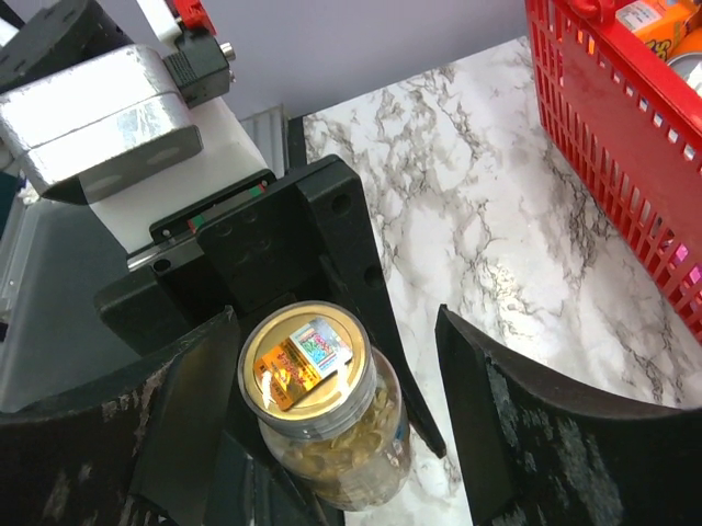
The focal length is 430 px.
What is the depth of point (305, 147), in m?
0.65
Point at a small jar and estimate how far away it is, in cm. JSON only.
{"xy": [323, 393], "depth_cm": 11.6}
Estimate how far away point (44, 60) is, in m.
0.16
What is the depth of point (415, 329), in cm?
47.2
